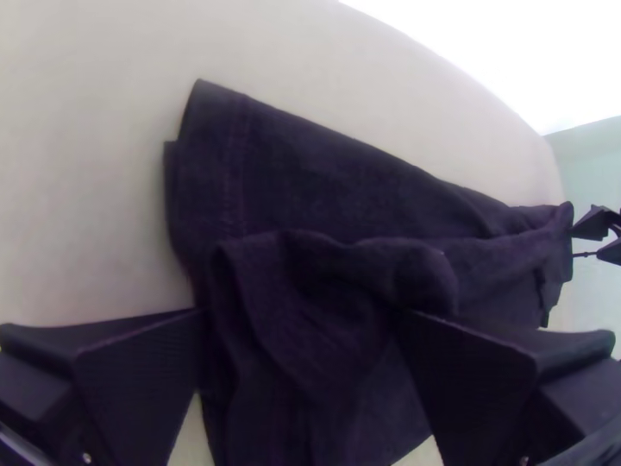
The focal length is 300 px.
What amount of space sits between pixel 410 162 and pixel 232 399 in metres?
0.171

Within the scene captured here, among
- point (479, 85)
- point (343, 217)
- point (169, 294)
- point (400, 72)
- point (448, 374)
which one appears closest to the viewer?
point (448, 374)

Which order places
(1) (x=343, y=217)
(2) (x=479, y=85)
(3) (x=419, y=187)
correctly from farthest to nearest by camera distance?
(2) (x=479, y=85), (3) (x=419, y=187), (1) (x=343, y=217)

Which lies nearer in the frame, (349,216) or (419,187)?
(349,216)

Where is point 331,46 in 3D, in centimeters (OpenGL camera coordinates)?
(1.4, 11.7, -15.9)

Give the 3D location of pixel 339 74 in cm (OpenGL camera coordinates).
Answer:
(1.8, 9.5, -15.9)

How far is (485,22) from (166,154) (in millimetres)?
520

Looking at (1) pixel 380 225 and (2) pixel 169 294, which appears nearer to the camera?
(2) pixel 169 294

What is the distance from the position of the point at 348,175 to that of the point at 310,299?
61mm

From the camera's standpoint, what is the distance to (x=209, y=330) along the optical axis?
9.6cm

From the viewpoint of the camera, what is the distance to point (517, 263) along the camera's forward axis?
202mm

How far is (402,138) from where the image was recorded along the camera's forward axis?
184 millimetres

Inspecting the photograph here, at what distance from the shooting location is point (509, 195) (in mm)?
299

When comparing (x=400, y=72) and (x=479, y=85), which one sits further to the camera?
(x=479, y=85)

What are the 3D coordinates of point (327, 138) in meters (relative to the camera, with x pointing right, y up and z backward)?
(0.008, 0.044, -0.132)

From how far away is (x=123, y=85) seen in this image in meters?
0.094

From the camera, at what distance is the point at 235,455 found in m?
0.092

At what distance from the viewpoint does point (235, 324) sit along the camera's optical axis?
0.100 metres

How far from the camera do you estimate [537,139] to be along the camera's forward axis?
1.614 feet

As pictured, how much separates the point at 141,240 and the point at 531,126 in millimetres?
695

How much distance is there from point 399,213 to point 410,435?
0.126m

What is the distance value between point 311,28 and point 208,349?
18.0 centimetres

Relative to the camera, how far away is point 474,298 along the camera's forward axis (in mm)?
178
